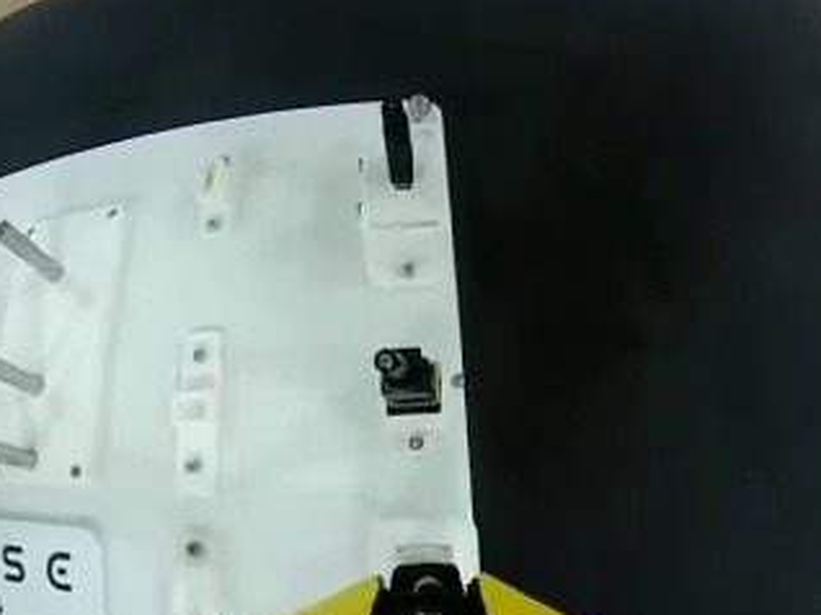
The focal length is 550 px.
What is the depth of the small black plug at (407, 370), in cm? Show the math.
Actual size ≈ 2.1 cm
Endpoints: (407, 347), (407, 414)
Size in the image = 414 - 347 = 67 px
Distance = focal length * actual size / size in the image = 550 * 2.1 / 67 = 17.2 cm
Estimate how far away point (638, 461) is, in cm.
18.1
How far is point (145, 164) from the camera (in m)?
0.209
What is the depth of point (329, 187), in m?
0.203
